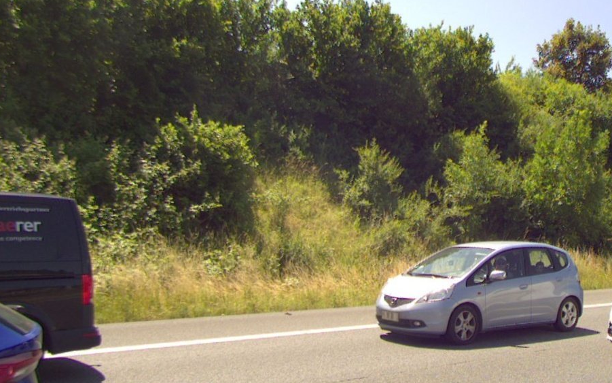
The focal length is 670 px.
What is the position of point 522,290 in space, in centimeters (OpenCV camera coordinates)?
(338, 148, 1016)

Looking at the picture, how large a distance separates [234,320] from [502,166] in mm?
17424

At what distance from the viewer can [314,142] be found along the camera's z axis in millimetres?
28109

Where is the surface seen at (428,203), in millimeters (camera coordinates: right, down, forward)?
(4261, 370, 23129)

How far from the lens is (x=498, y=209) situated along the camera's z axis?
87.8 ft

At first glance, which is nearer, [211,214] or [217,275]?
[217,275]

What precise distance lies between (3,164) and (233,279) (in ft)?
21.5

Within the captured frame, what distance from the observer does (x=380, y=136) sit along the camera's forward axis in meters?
29.5

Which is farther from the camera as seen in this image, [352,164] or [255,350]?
[352,164]

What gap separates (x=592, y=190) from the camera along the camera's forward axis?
82.7 feet

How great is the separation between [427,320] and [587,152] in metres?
19.7

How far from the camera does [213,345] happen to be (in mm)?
9584

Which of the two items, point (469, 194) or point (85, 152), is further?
point (469, 194)

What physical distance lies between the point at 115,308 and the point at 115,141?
421 inches

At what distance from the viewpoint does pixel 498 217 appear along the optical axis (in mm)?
27404

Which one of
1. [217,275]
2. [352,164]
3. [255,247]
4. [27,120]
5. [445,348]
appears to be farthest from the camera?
[352,164]

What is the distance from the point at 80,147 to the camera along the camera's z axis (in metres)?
19.7

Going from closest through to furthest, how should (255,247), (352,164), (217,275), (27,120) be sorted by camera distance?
(217,275) < (255,247) < (27,120) < (352,164)

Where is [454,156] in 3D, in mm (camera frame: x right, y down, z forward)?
(6263, -1449, 28169)

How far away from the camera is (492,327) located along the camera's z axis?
9.85m

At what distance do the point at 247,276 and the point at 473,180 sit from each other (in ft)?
37.7

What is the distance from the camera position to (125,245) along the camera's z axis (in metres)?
16.7

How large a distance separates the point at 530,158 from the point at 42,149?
19.8 m
